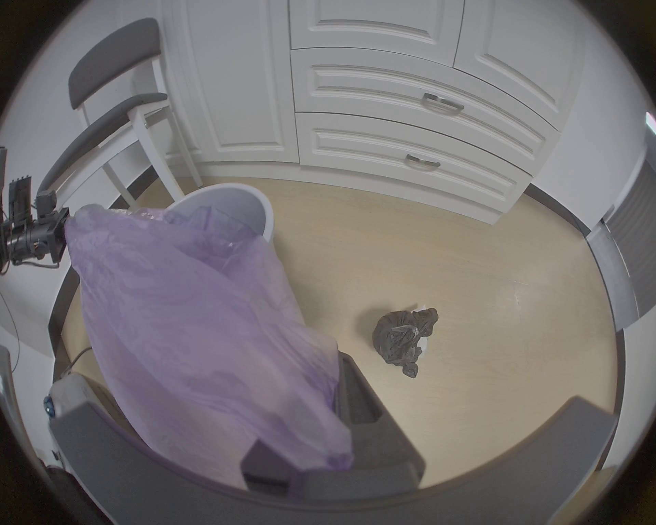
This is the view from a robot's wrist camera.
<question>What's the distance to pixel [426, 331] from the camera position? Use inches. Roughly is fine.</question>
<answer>9</answer>
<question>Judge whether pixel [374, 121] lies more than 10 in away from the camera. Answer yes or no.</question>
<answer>yes</answer>
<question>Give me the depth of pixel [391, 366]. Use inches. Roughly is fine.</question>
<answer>13</answer>
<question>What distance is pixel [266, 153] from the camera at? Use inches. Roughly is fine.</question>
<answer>22</answer>
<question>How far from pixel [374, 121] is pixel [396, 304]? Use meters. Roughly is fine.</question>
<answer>0.49</answer>
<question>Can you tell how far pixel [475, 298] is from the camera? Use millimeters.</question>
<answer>397</answer>
